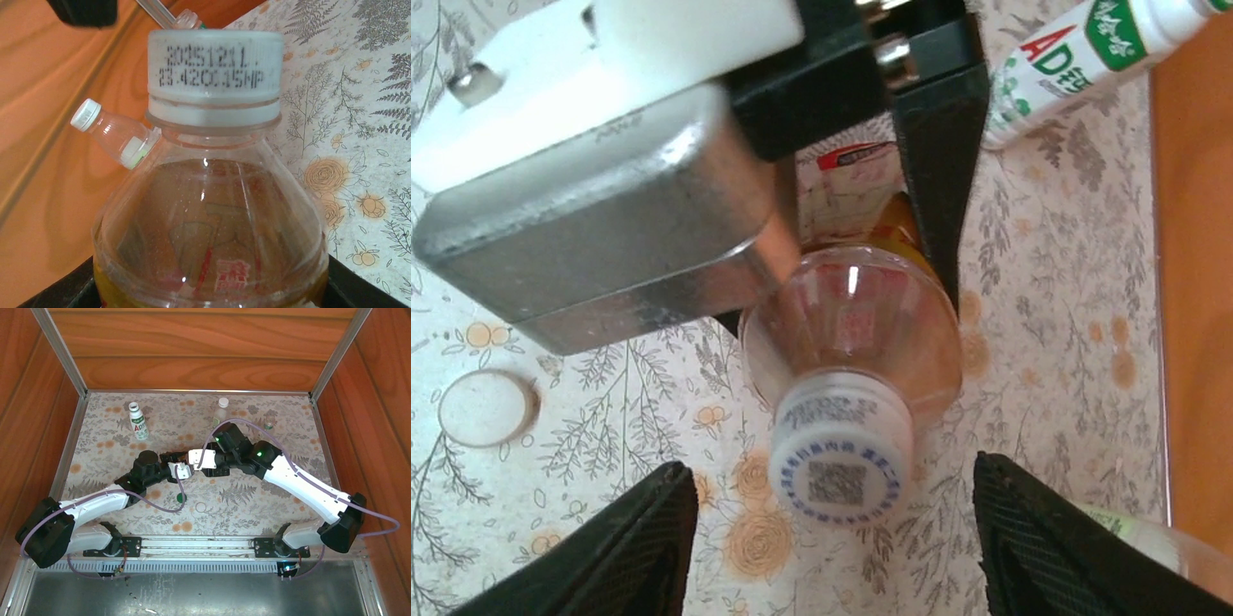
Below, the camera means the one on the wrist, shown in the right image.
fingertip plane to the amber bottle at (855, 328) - 3.6 centimeters
